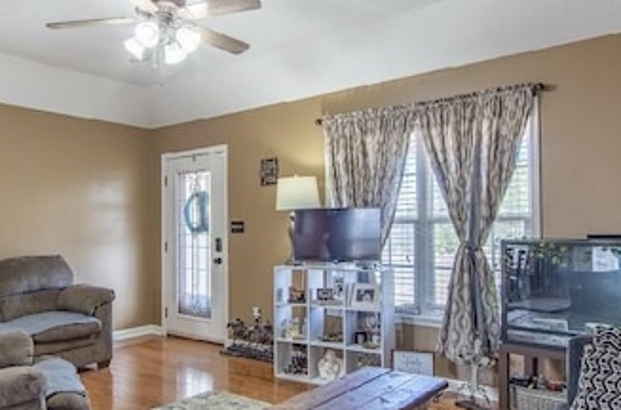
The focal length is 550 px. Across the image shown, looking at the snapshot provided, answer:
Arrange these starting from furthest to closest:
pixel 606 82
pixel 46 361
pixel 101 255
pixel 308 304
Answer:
1. pixel 101 255
2. pixel 308 304
3. pixel 606 82
4. pixel 46 361

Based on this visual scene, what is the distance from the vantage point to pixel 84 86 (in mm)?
5451

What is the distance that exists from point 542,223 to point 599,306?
79 centimetres

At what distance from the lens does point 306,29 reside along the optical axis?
439 cm

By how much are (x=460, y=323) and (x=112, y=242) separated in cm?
377

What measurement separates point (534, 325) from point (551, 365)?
1.26ft

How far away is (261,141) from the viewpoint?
5.50 m

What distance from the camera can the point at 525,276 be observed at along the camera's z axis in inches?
146

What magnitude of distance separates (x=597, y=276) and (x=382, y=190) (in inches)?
66.8

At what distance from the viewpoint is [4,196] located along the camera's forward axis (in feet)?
16.3

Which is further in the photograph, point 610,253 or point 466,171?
point 466,171

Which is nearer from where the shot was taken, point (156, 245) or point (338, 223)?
point (338, 223)

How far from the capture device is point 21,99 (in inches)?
199

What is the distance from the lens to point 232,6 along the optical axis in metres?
2.98

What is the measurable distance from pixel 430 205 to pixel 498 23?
144 centimetres

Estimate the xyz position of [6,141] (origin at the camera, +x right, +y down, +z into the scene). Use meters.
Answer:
(-2.97, -0.62, 4.98)

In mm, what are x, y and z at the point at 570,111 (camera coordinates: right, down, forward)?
(1741, -641, 4041)

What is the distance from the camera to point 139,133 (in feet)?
20.7

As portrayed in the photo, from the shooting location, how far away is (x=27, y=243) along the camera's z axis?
5145mm

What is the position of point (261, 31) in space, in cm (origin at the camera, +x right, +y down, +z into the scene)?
(-42, -140, 441)

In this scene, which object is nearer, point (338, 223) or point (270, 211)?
point (338, 223)

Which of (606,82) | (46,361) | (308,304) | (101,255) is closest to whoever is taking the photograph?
(46,361)

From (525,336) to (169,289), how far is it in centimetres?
394
